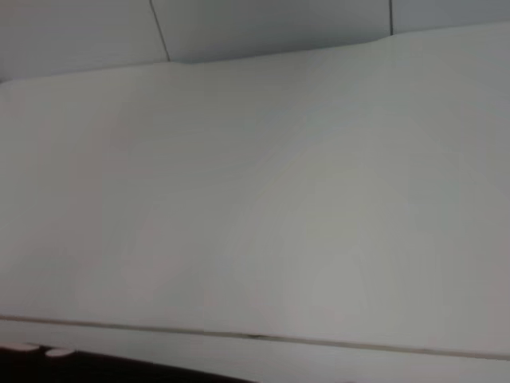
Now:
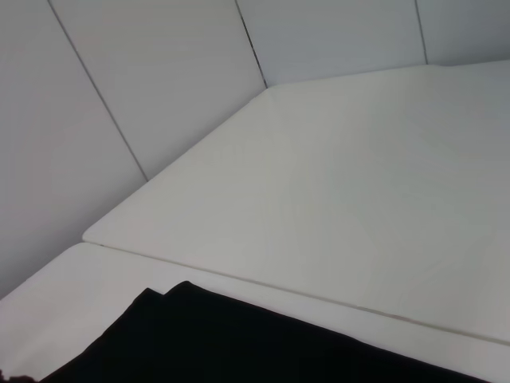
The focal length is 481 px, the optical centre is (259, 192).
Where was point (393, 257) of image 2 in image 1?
[119, 262]
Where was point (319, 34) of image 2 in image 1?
[51, 24]
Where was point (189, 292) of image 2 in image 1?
out of view
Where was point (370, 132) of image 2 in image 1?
[108, 129]
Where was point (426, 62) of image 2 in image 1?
[168, 59]
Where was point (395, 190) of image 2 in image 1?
[128, 189]
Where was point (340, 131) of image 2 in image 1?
[77, 129]
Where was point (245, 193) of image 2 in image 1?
out of view
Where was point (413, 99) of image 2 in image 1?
[154, 95]
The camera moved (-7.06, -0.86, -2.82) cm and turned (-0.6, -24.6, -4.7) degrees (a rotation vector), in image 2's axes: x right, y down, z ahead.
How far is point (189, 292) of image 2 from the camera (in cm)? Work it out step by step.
Match in image 1: out of view, so can't triangulate
Depth ~ 56.2 cm
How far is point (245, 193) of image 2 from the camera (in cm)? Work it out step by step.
Match in image 1: out of view, so can't triangulate
Depth ~ 73.2 cm
